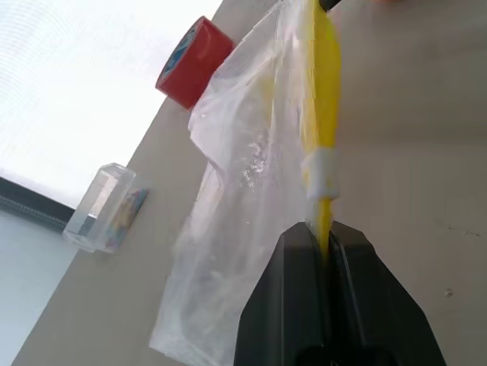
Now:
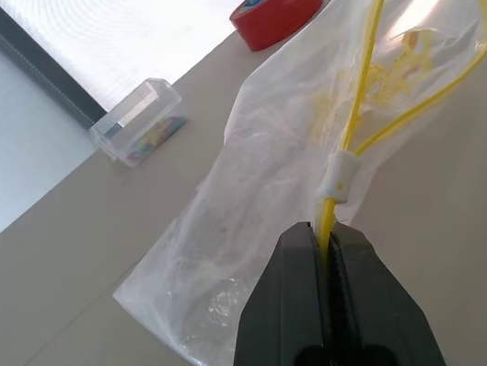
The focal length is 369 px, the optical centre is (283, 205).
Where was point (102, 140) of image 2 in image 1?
[77, 239]
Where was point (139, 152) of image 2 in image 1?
[114, 237]
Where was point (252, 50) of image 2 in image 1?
[185, 107]
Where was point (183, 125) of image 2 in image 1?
[146, 198]
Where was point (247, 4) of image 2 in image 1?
[166, 68]
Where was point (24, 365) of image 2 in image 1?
out of view
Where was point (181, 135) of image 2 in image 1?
[148, 206]
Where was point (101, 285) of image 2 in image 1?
out of view
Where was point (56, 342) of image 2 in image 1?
out of view
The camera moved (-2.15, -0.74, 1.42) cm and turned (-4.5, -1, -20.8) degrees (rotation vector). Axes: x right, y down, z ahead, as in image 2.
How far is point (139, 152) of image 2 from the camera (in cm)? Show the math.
Same point in image 1: (114, 237)
Lens distortion: small
With the camera's turn undone = (114, 237) rotated by (4.5, 1, 20.8) degrees = (126, 148)
Disparity in x = 126 − 139 = -13 px
Pixels from centre = 126 − 283 = -157 px
Depth = (focal length × move right − pixels from centre × move ahead) / disparity = (369 × (-2.15) − (-157) × 1.42) / (-13) = (-793.35 − (-222.94)) / (-13) = -570.41 / (-13) = 43.9 cm
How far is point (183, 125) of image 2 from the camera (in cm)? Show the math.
Same point in image 1: (146, 198)
Lens distortion: small
With the camera's turn undone = (146, 198) rotated by (4.5, 1, 20.8) degrees = (169, 122)
Disparity in x = 169 − 183 = -14 px
Pixels from centre = 169 − 283 = -114 px
Depth = (focal length × move right − pixels from centre × move ahead) / disparity = (369 × (-2.15) − (-114) × 1.42) / (-14) = (-793.35 − (-161.88)) / (-14) = -631.47 / (-14) = 45.1 cm
